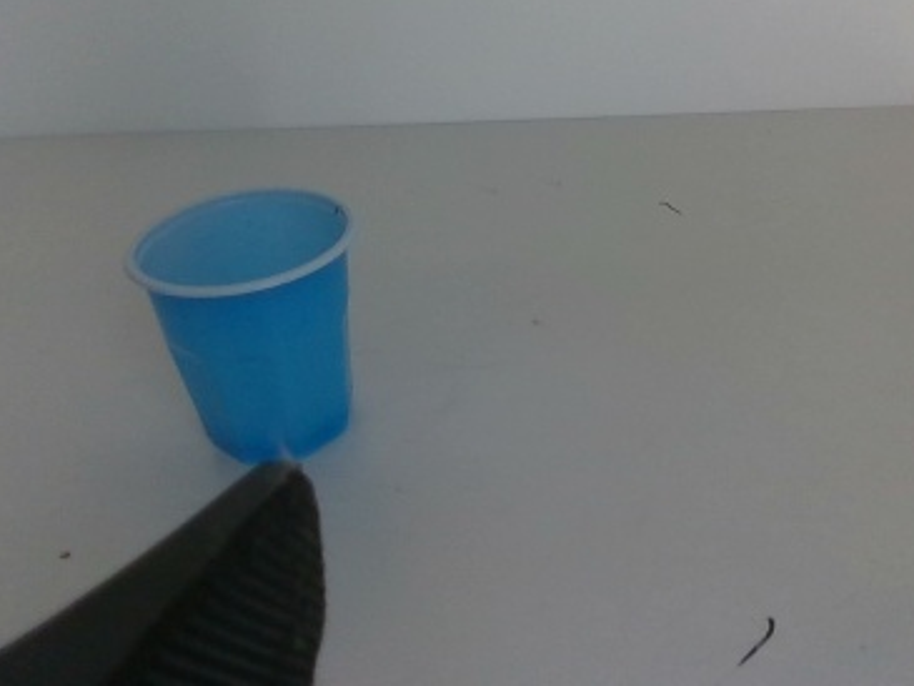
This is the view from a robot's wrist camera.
Can I get the width of the cup? A rough figure will do.
=> approx. 61 millimeters
So how far away from us is the cup in this picture? A rough figure will do.
=> approx. 350 millimeters
